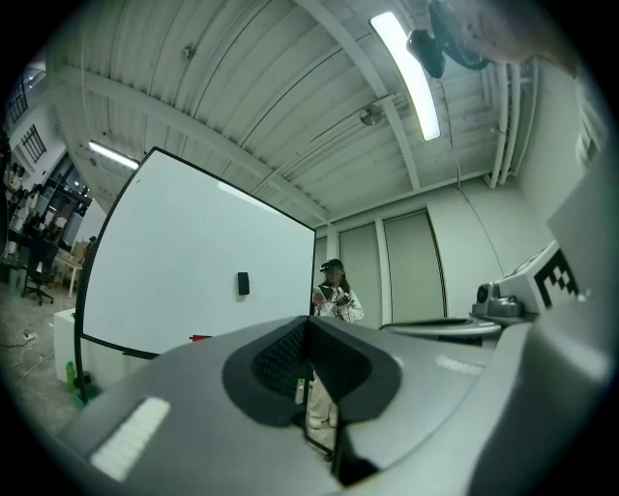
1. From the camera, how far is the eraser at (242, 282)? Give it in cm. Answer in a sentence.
Relative to the camera, the eraser at (242, 282) sits at a depth of 59.2 centimetres.
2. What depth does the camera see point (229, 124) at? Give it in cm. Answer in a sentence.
Measured from the camera, point (229, 124) is 120.4 centimetres away.
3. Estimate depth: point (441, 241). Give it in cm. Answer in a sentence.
The depth of point (441, 241) is 135.2 centimetres.
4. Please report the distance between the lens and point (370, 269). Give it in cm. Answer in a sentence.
Along the camera's viewing axis, point (370, 269) is 193.9 centimetres out.
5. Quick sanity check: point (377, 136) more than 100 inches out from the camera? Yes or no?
no
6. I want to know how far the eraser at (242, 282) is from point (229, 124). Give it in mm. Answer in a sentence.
Between the eraser at (242, 282) and point (229, 124), the distance is 1726 millimetres.
